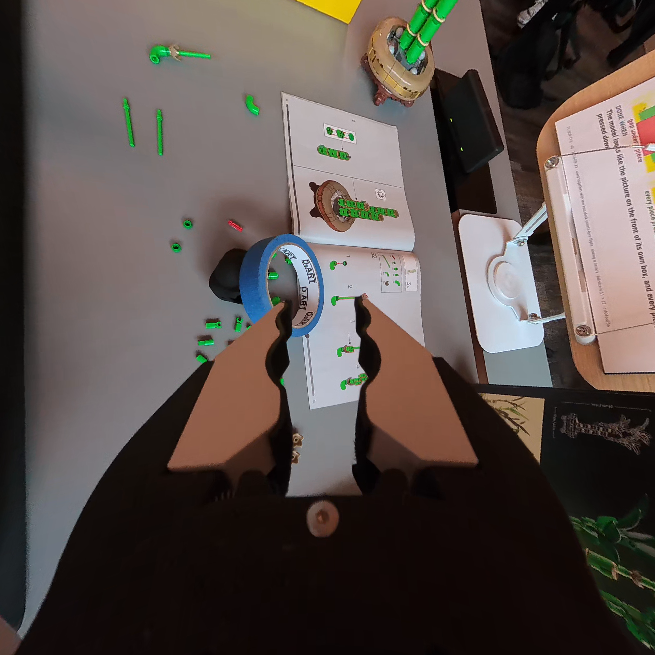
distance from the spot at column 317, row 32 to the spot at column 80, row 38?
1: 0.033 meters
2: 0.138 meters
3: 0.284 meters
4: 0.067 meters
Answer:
3
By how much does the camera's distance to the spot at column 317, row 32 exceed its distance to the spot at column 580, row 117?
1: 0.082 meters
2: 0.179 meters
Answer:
1
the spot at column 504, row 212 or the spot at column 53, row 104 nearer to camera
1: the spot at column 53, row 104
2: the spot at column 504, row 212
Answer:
1
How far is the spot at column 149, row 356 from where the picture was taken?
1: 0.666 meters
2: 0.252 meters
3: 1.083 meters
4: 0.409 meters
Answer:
2
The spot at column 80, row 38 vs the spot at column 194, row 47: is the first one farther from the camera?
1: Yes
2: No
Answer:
2
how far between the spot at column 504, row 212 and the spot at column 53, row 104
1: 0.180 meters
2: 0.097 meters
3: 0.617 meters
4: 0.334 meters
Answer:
3
